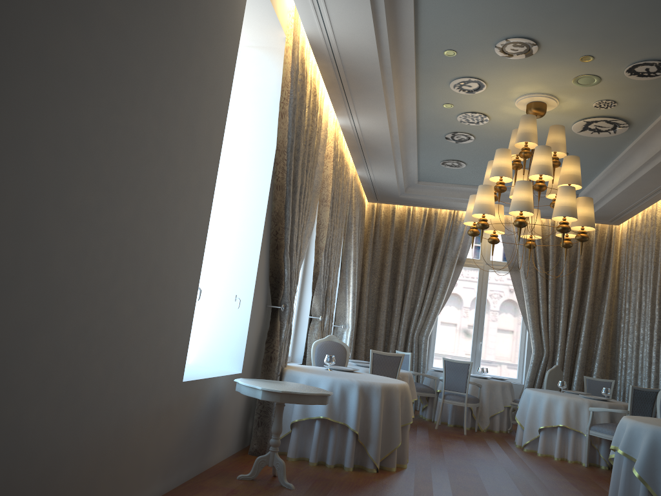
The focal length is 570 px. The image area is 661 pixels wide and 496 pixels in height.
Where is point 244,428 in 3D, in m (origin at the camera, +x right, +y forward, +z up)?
(-0.85, 5.68, -1.79)

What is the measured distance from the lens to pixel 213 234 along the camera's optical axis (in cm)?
567

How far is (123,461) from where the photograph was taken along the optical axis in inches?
132

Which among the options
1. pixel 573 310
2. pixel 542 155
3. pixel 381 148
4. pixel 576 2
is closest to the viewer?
pixel 576 2

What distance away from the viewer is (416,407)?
437 inches

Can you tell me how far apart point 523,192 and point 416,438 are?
12.2 feet

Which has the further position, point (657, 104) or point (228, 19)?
point (657, 104)

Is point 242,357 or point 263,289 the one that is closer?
point 242,357

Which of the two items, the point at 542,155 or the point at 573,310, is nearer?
the point at 542,155

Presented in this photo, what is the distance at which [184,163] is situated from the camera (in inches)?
147

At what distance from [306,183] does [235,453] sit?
9.57ft

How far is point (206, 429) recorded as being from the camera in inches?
182

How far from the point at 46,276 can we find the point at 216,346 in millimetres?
3093

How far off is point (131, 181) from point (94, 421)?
1.28 m

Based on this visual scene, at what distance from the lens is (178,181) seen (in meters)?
3.66

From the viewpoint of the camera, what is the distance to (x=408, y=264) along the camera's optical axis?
11.9 metres

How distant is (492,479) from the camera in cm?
584

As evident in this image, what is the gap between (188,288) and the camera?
400 centimetres

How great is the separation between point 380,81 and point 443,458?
4.36m

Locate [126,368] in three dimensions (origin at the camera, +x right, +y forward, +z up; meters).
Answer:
(-1.16, 3.27, -0.69)

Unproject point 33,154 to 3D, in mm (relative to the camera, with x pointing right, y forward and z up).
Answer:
(-1212, 2335, 380)

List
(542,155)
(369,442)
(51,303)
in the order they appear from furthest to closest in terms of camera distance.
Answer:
(542,155) > (369,442) > (51,303)

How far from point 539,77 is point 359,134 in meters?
2.61
